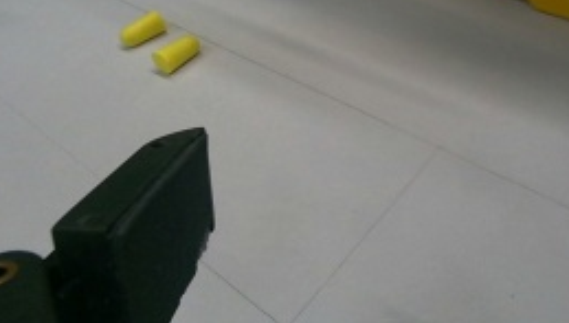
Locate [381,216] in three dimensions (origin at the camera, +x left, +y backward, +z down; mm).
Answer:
(-36, -176, 20)

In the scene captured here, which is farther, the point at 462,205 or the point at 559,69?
the point at 559,69

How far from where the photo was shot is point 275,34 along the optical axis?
264 mm

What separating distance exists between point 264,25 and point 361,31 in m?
0.06

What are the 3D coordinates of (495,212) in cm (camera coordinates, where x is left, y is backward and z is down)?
(-7.8, -16.9, 1.9)

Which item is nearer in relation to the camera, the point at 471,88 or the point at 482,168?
the point at 482,168

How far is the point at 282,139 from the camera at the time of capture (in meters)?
0.21

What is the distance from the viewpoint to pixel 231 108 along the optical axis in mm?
228

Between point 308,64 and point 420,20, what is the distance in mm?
70

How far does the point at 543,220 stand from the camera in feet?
0.54

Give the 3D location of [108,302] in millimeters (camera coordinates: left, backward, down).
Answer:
(24, -71, 19)

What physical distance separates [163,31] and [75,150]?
0.297 feet

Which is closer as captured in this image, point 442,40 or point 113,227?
point 113,227

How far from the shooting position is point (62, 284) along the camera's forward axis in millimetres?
71

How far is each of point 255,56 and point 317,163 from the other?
84 mm

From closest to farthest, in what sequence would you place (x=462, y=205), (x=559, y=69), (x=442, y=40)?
(x=462, y=205), (x=559, y=69), (x=442, y=40)

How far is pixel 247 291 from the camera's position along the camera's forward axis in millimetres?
167

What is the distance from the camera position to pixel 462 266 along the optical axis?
0.16 metres

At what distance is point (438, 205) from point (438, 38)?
0.11 m

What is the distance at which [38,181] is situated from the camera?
0.22m

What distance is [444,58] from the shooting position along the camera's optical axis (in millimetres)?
229

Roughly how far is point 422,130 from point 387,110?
0.02 m

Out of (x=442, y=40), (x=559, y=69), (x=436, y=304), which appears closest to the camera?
(x=436, y=304)
